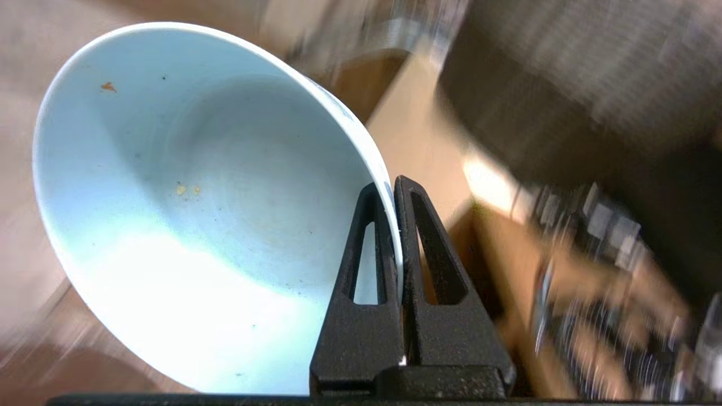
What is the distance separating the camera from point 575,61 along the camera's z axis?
452mm

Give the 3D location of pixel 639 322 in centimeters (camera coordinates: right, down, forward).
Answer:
(34.5, 14.2, 44.9)

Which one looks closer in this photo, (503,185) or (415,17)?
(503,185)

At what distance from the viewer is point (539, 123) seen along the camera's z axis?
503 mm

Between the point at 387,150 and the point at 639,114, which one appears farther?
the point at 387,150

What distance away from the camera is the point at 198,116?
0.14 metres

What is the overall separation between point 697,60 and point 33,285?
92.6cm

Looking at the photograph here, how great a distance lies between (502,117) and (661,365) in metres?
0.36

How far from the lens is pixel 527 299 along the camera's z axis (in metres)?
0.38

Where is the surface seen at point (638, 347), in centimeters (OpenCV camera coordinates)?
(31.4, 15.7, 41.1)

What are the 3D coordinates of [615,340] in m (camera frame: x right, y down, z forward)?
(0.281, 0.146, 0.402)

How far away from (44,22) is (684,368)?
1529mm

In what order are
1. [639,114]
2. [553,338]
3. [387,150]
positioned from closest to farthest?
[553,338], [639,114], [387,150]

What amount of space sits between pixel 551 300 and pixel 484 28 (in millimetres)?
381

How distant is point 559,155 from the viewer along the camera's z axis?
51.0 centimetres

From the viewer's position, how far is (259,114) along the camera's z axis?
14.7 cm

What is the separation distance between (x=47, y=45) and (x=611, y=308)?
1324 millimetres

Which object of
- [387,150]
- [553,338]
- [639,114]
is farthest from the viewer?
[387,150]

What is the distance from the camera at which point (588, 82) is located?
0.45 meters

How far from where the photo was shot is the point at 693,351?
1.513ft

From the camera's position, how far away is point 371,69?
0.97 metres

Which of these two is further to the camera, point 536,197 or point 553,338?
point 536,197

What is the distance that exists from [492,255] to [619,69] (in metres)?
0.27
